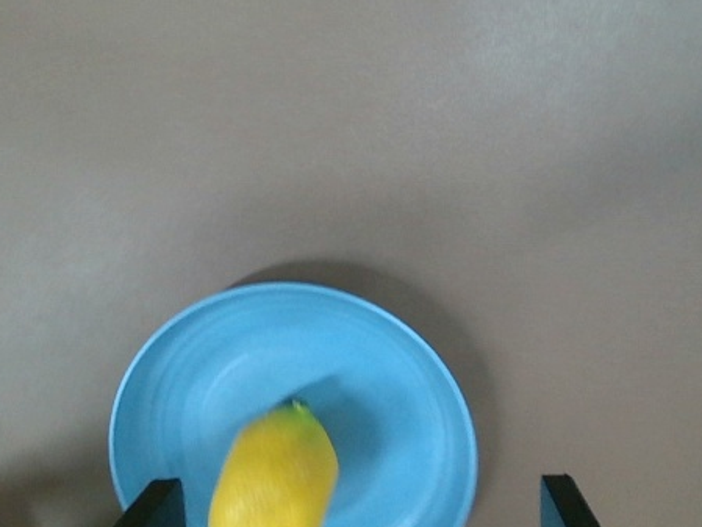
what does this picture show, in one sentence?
it's a gripper camera's view of a yellow, lemon-like fruit on a blue plate, set on a plain greyish surface.
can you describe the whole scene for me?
a round blue plate sits on a plain greyish-brown surface, with a yellow fruit that looks like a lemon resting on it. dark gripper fingers poke in at the bottom edge, and the plate casts a soft shadow on the surface.
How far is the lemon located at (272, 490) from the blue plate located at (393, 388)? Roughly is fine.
83 mm
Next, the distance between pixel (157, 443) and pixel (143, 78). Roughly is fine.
204 mm
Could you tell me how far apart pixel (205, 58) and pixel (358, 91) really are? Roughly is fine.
82 mm
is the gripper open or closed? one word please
open
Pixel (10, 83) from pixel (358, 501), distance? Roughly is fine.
301 mm
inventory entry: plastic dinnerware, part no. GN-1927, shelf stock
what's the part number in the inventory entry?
it's GN-1927
